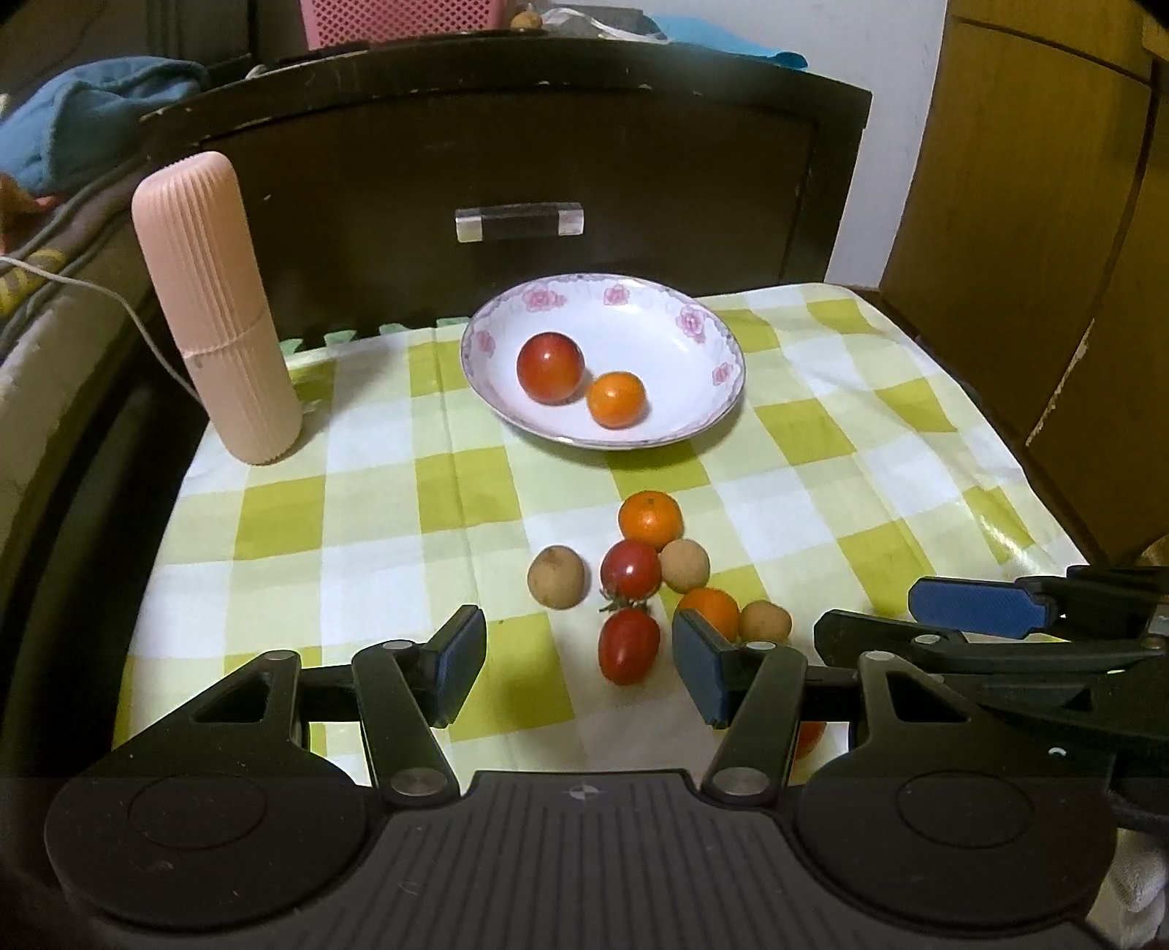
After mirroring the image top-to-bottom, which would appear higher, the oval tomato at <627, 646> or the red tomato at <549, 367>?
the oval tomato
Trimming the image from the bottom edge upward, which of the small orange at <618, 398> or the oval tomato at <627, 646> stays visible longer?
the small orange
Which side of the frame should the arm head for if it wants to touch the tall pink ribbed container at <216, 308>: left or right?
left
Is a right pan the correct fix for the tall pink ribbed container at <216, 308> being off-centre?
no
